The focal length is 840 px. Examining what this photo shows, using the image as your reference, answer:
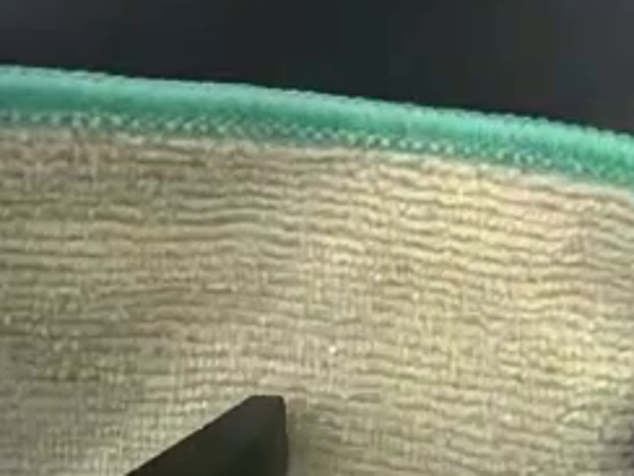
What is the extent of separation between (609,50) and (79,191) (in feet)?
0.213

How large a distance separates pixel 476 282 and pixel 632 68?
3.1 centimetres

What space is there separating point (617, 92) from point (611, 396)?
0.123 ft

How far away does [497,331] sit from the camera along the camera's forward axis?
10.4 centimetres

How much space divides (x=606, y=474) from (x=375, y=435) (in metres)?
0.030

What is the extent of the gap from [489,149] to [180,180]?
0.037 meters

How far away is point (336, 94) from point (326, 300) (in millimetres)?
26

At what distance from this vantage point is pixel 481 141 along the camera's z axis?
0.098 metres

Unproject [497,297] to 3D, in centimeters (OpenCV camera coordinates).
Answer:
(2.3, 0.7, 10.3)

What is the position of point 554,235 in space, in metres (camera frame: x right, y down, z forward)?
(0.029, 0.000, 0.100)

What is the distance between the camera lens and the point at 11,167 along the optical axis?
103mm

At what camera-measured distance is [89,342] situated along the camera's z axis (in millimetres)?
111

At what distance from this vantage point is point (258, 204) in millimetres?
105

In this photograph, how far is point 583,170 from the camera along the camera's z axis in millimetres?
97

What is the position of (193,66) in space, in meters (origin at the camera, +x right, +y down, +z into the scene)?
(-0.015, -0.021, 0.107)

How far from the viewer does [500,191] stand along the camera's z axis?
0.327 feet

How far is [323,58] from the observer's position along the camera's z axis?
103 millimetres

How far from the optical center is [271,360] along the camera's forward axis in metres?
0.110
